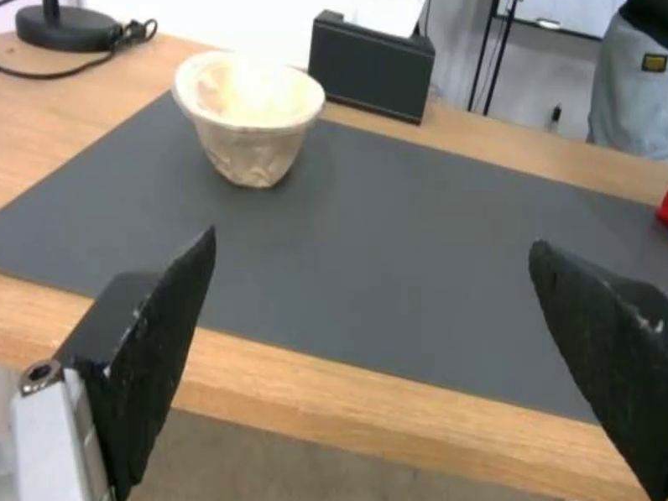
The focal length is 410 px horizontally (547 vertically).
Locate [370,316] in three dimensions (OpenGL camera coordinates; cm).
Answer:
(2.8, -3.9, -31.7)

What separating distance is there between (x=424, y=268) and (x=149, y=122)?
1.119ft

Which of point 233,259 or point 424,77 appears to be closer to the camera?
point 233,259

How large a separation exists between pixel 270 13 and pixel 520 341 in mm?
655

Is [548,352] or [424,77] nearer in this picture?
[548,352]

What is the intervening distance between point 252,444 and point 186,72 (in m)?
0.97

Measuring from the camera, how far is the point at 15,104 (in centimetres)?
45.0

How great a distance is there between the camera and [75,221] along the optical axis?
32.8 centimetres

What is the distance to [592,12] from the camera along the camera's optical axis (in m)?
2.41

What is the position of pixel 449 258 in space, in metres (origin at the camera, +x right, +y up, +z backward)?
(0.110, -0.006, -0.389)

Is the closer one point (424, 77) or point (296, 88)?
point (296, 88)

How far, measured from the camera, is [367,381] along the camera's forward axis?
27.4cm

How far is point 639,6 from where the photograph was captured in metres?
1.02

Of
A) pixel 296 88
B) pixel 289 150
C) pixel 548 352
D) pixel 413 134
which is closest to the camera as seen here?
pixel 548 352

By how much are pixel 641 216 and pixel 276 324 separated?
1.771 ft

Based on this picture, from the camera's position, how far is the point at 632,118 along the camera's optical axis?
1057mm

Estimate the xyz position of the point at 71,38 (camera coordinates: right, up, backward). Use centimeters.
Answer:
(-38.3, 23.3, -59.8)

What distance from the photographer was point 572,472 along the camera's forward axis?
0.829 ft

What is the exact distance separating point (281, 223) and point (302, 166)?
107mm

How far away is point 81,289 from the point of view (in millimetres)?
280

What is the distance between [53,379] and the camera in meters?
0.07

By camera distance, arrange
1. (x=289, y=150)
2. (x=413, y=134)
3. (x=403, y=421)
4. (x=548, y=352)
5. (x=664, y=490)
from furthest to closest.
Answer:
(x=413, y=134), (x=289, y=150), (x=548, y=352), (x=403, y=421), (x=664, y=490)

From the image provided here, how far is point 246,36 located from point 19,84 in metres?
0.40
